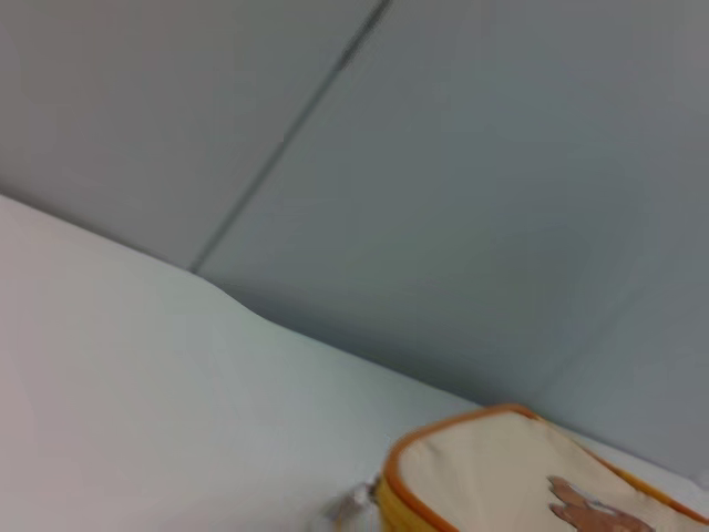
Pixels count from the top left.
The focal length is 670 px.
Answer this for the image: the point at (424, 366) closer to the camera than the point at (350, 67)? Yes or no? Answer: No.
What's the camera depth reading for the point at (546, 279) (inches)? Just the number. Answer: 23.3
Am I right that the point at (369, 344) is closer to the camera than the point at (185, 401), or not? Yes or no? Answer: No.
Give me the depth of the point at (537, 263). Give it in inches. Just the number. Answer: 22.7
